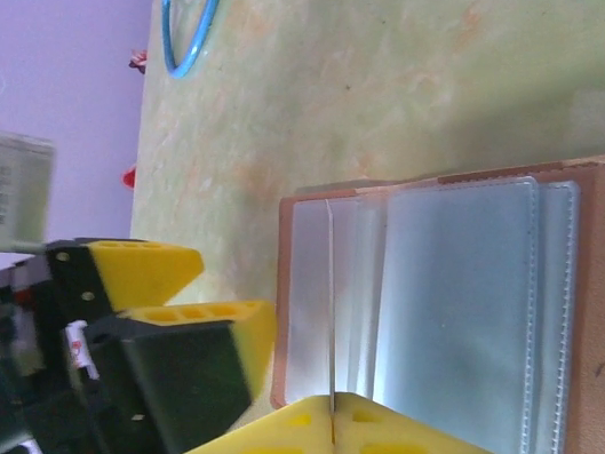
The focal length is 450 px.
Operator: Depth-wise, the flat reddish-brown leather card holder seen at (x=600, y=310) or the surface at (x=251, y=297): which comes first?
Robot: The flat reddish-brown leather card holder seen at (x=600, y=310) is closer to the camera.
Operator: Which is closest to the camera between the surface at (x=309, y=90) and the thin dark rectangular credit card seen at (x=331, y=299)?
Robot: The thin dark rectangular credit card seen at (x=331, y=299) is closest.
Operator: Given the surface at (x=405, y=249) and the surface at (x=602, y=189), return the one closer to the camera.
Robot: The surface at (x=602, y=189) is the nearer one.
